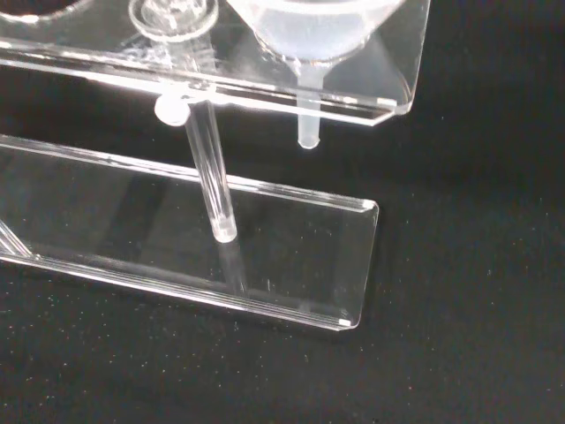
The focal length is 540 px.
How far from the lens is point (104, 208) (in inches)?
15.12

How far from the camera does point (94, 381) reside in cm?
31.9

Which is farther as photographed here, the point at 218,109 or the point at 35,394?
the point at 218,109

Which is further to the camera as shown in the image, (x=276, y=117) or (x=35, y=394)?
(x=276, y=117)

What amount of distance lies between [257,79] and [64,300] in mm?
224

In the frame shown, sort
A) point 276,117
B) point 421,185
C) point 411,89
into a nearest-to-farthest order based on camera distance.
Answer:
1. point 411,89
2. point 421,185
3. point 276,117

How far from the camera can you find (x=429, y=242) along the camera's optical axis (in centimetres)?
36.6

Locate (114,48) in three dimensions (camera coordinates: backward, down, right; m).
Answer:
(-0.205, -0.062, -0.064)

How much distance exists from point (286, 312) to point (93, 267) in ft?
0.43

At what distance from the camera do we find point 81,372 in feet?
1.05

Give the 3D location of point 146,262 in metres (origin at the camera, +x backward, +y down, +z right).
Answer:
(-0.360, 0.033, -0.092)

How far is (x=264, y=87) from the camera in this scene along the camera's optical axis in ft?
0.65

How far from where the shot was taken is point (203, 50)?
0.673ft

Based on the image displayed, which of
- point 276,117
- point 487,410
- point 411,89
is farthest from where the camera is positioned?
point 276,117

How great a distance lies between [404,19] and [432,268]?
0.633 feet

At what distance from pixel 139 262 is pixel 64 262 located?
50 millimetres

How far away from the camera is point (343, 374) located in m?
0.32

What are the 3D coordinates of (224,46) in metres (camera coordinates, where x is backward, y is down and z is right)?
(-0.206, -0.063, -0.023)

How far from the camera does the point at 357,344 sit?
0.33m

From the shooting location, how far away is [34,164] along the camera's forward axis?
40.7 cm

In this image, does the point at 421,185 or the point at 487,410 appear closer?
the point at 487,410

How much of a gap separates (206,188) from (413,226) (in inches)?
5.88

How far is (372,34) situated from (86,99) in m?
0.31
